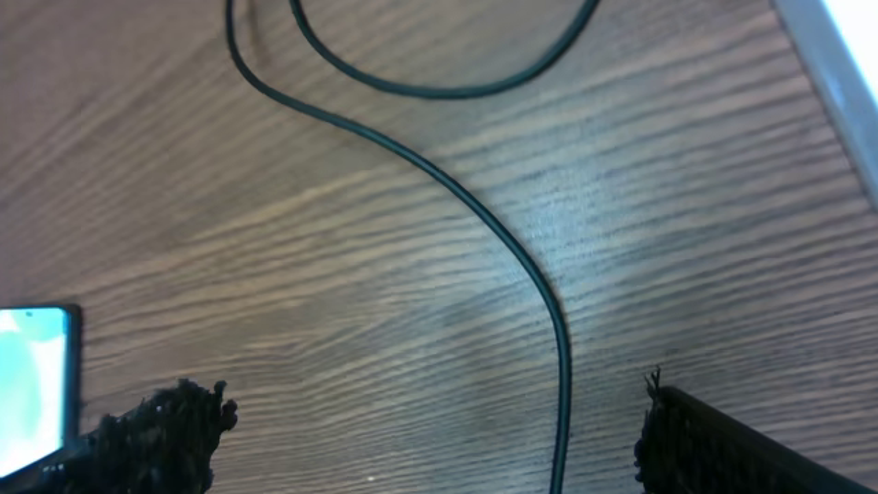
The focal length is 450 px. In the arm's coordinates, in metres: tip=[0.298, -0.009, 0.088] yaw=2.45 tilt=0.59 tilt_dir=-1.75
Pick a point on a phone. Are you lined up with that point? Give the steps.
Phone: at (41, 328)
Going straight down, the gripper lands at: (509, 345)
Error right in the picture ≈ -0.293 m
Error up in the picture ≈ -0.004 m
Picture right, in the arm's axes = (cos(yaw), sin(yaw)) = (cos(2.45), sin(2.45)) = (-0.770, 0.638)
Picture up, in the arm's axes = (-sin(yaw), cos(yaw)) = (-0.638, -0.770)
Move = error right * picture right + error up * picture up = -0.293 * (-0.770, 0.638) + (-0.004) * (-0.638, -0.770) = (0.228, -0.184) m
Target = tip + move = (0.298, -0.009) + (0.228, -0.184) = (0.526, -0.193) m
Distance to move = sqrt(0.228^2 + (-0.184)^2) = 0.293 m
Lined up (within 0.02 m)? 0.293 >= 0.02, so no
